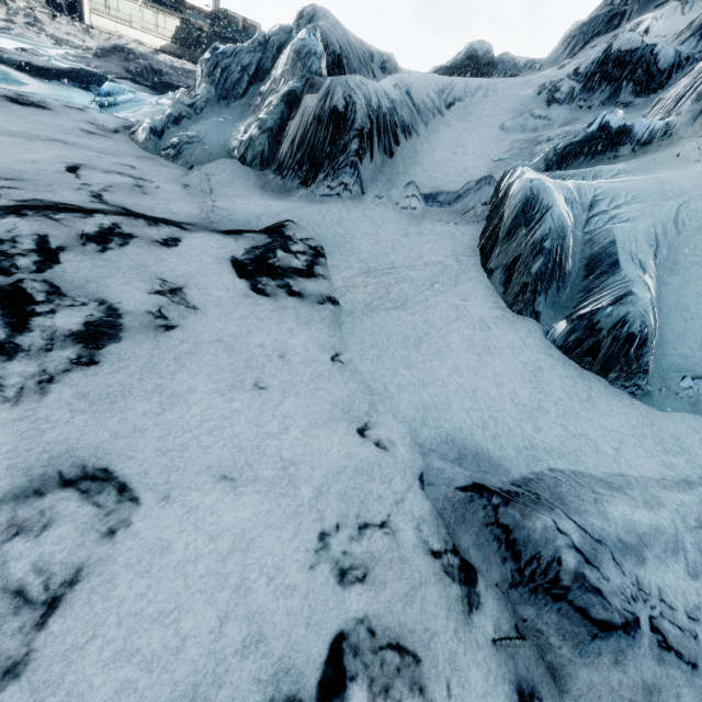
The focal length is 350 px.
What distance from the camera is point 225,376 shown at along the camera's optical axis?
3.99 m

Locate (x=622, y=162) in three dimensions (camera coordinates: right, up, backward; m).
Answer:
(5.86, 4.06, -7.57)

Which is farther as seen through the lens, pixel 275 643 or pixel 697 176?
pixel 697 176

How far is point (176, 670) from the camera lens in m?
2.04

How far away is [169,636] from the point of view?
84.6 inches

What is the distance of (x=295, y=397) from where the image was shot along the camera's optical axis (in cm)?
405

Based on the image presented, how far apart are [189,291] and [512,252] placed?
5.06m

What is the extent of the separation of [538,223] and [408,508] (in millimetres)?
4731

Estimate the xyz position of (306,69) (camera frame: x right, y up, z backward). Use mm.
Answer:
(-1214, 7690, -9594)

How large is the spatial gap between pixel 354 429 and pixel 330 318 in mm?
2090

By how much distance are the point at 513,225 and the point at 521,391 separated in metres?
2.84

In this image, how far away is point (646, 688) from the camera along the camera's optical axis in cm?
260

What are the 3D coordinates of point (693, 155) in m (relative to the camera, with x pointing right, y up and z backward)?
(6.55, 3.74, -6.71)

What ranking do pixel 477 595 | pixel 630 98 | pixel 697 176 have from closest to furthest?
1. pixel 477 595
2. pixel 697 176
3. pixel 630 98

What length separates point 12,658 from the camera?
189cm

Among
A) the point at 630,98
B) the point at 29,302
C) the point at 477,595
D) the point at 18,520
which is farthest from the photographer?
the point at 630,98

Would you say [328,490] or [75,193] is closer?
[328,490]

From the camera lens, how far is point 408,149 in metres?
9.42

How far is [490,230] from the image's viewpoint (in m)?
6.45

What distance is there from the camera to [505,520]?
10.1 ft

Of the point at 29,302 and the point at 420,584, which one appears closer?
the point at 420,584

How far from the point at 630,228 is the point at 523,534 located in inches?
204

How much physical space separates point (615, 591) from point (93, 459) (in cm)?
429
